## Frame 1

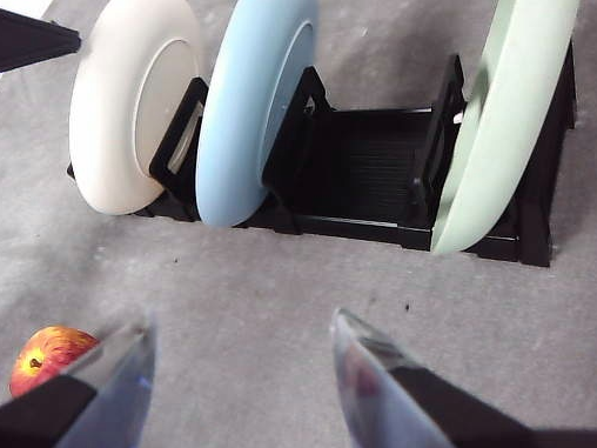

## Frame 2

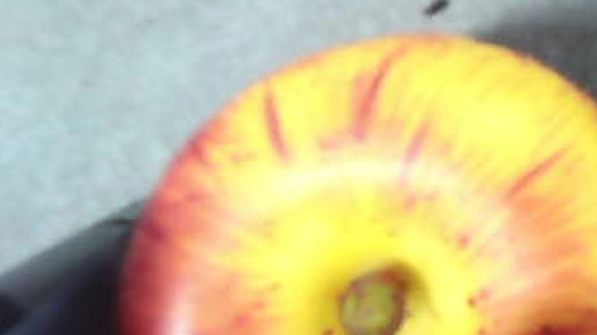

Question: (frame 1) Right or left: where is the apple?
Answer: Left.

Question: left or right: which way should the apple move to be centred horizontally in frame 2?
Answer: Left.

